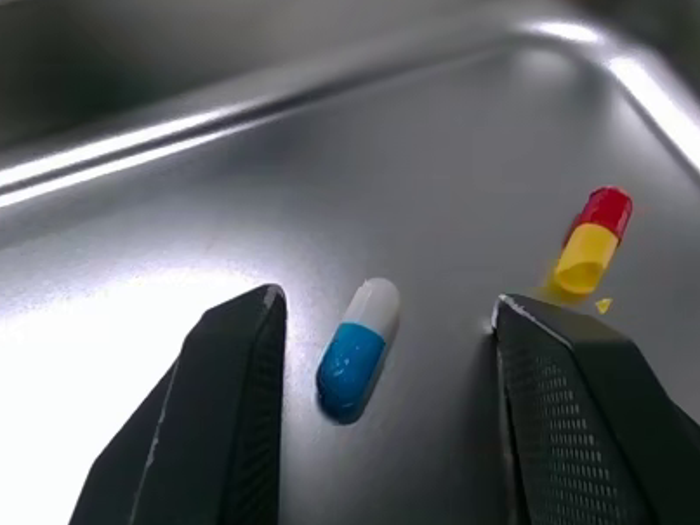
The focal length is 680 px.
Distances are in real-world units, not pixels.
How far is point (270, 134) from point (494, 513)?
7.2cm

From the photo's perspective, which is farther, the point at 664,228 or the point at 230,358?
the point at 664,228

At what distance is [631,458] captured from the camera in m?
0.06

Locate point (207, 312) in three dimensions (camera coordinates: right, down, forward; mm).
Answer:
(-18, 6, 86)

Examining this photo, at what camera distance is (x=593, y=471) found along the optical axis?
66 mm

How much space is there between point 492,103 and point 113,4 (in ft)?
0.23

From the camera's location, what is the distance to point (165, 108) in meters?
0.12

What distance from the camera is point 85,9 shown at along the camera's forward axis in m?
0.10

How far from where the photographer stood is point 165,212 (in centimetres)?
11.1

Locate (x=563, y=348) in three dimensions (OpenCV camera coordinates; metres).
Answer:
(0.023, 0.009, 0.074)

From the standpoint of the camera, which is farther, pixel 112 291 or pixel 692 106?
pixel 692 106

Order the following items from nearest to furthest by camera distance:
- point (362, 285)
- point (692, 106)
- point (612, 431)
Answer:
point (612, 431), point (362, 285), point (692, 106)

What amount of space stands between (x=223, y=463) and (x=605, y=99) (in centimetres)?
10.6

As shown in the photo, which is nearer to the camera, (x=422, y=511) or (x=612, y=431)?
(x=612, y=431)

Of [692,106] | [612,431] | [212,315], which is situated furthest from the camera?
[692,106]

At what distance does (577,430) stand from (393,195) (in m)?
0.06

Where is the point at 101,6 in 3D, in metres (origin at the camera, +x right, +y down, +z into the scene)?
(-0.039, -0.040, 0.105)

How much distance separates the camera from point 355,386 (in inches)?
3.82

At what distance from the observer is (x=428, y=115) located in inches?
4.98

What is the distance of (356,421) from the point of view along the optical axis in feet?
0.32

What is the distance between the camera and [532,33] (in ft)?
0.46

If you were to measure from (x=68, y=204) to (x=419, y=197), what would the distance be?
0.191 ft

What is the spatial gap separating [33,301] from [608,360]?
0.264 feet
